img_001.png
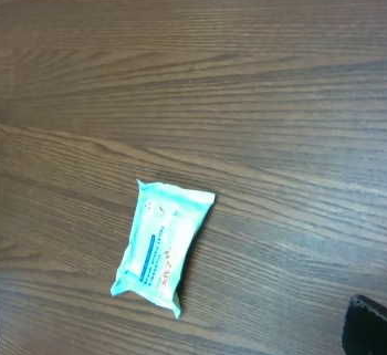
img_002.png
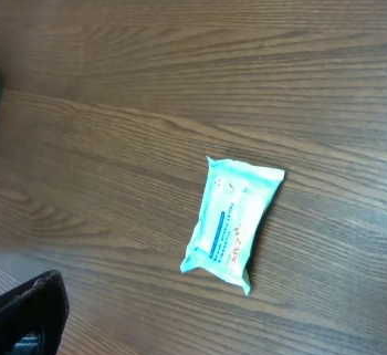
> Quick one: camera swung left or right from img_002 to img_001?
Right.
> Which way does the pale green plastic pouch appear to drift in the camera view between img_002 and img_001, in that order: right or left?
Left.
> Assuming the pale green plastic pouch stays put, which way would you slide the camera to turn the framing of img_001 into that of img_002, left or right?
Left.
